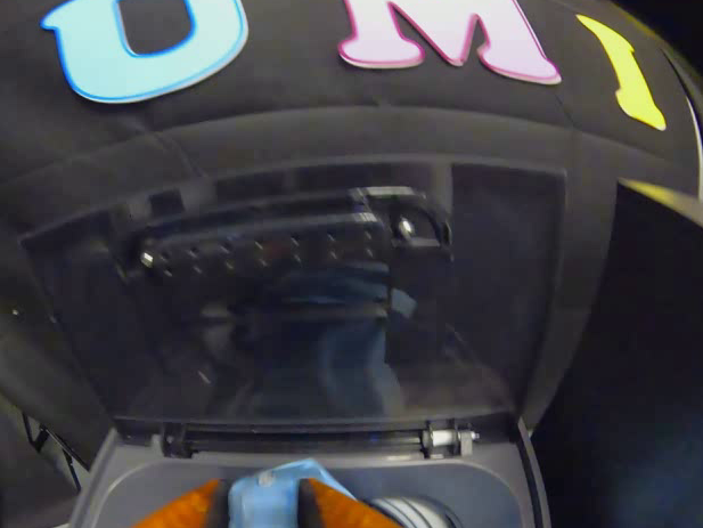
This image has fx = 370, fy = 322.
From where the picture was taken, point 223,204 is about 0.191 meters away.
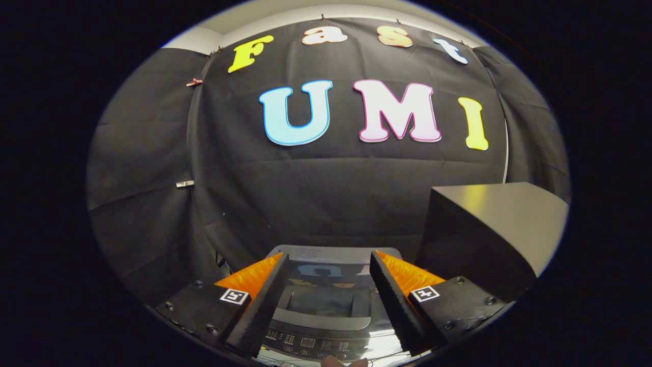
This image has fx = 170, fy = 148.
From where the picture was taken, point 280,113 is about 0.627 meters away.
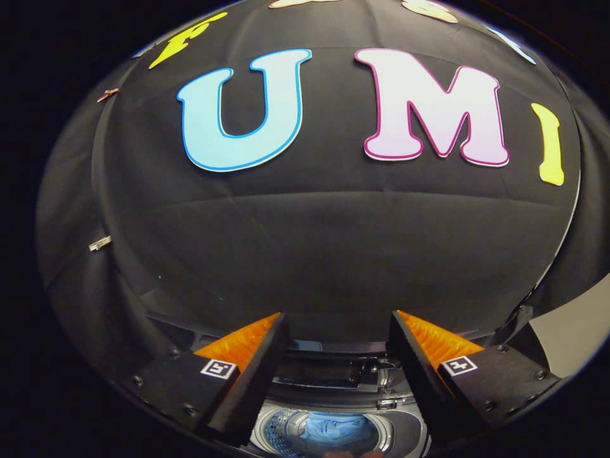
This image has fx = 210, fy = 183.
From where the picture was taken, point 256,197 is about 0.431 meters away.
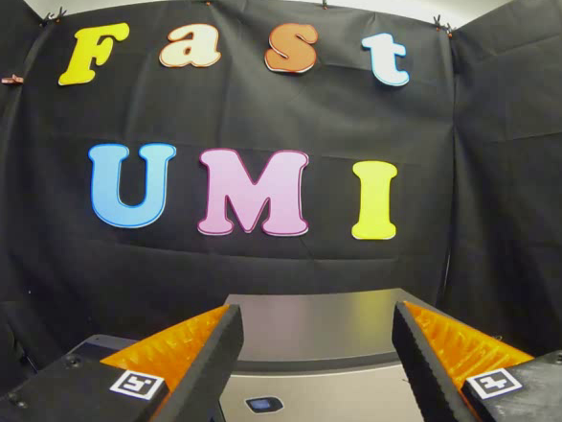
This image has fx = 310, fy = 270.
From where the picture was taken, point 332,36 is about 1.082 meters away.
